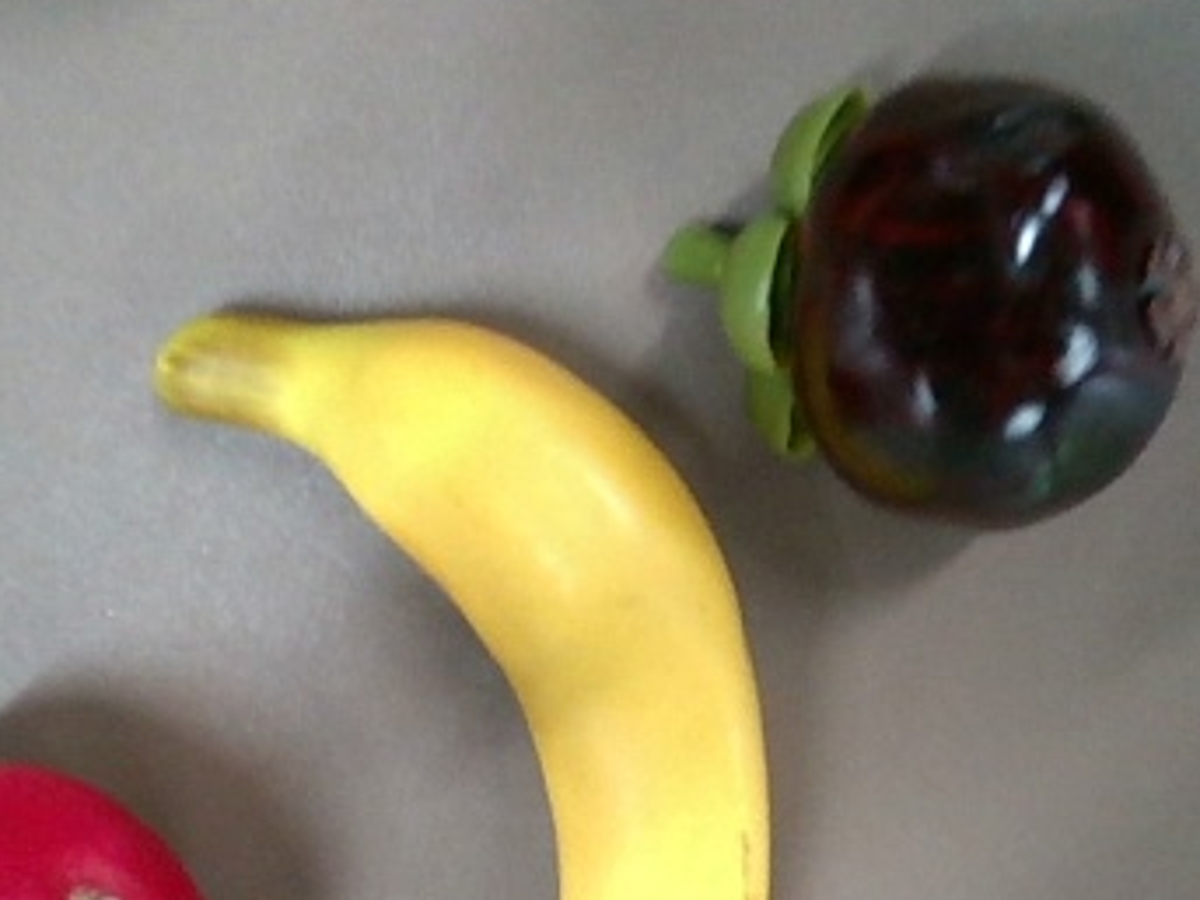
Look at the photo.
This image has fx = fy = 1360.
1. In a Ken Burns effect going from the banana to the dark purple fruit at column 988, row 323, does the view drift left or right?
right
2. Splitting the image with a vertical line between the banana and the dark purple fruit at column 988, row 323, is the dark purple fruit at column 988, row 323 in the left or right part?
right
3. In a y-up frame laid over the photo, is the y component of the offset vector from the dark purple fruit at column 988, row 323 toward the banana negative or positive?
negative
